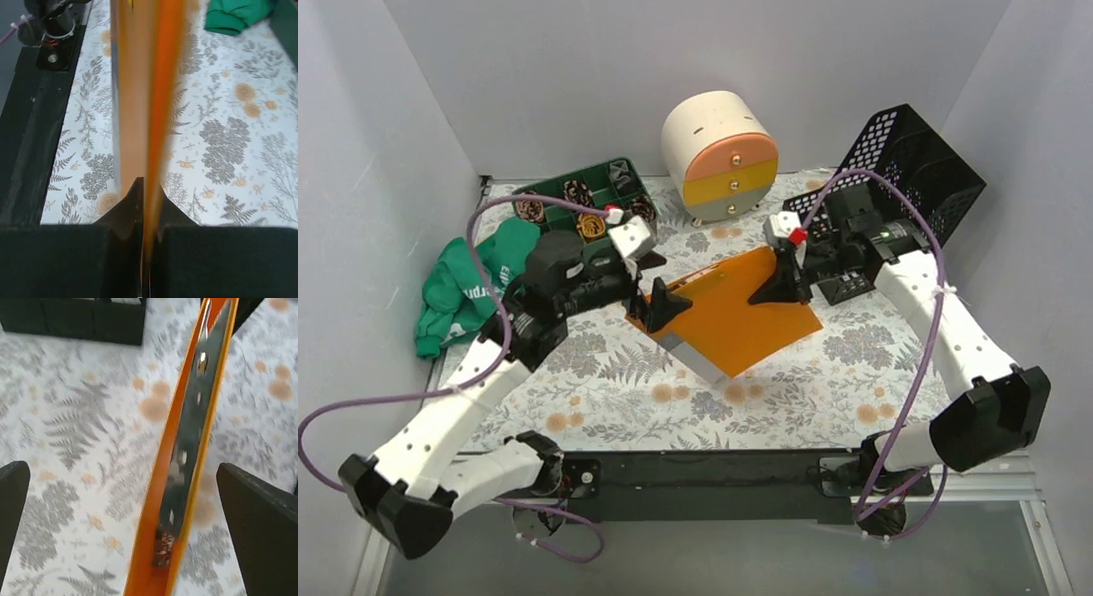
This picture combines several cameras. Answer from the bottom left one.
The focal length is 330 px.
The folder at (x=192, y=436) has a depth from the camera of 4.9 in.
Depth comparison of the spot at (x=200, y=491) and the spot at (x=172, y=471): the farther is the spot at (x=200, y=491).
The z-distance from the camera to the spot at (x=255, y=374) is 22.4 in.
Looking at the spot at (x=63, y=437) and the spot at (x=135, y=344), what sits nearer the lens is the spot at (x=63, y=437).
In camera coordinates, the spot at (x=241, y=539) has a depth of 4.9 in.
